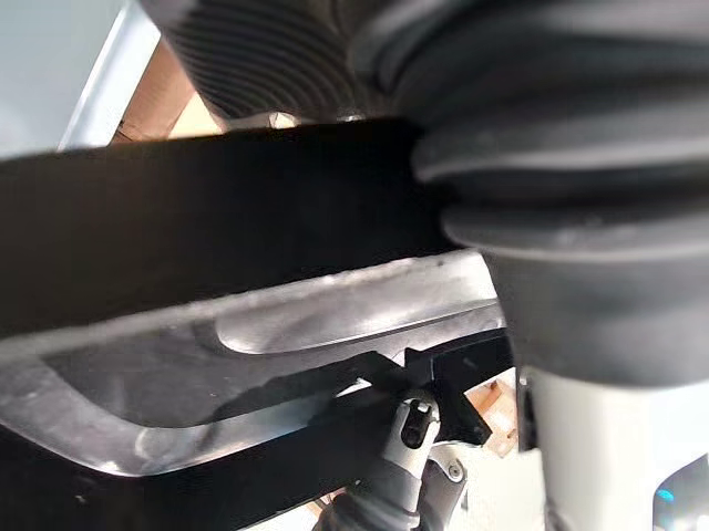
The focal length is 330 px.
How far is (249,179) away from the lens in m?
0.068

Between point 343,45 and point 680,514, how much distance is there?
0.167m

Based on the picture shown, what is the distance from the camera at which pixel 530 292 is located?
59 mm

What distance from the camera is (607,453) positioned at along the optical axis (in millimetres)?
63

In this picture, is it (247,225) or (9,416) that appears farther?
(9,416)

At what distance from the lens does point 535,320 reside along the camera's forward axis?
0.201 ft

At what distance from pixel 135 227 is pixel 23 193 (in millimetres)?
20

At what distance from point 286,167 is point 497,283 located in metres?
0.050

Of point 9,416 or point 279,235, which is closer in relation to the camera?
point 279,235

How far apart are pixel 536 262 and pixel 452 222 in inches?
0.68

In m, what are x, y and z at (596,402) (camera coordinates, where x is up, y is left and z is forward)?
(-0.022, -0.041, 0.059)

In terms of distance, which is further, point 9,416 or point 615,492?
point 9,416

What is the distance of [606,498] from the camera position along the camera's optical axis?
6.9 centimetres

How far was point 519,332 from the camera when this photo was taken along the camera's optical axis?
0.066 meters

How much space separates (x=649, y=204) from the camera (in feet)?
0.149

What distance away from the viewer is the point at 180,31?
70mm

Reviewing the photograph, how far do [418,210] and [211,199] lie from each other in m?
0.043

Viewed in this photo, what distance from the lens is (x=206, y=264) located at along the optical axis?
6.3 cm

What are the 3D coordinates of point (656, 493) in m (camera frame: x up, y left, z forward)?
(-0.062, -0.084, 0.095)

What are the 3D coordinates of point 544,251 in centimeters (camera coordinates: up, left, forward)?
(0.4, -2.8, 5.2)

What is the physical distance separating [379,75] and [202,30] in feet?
0.124
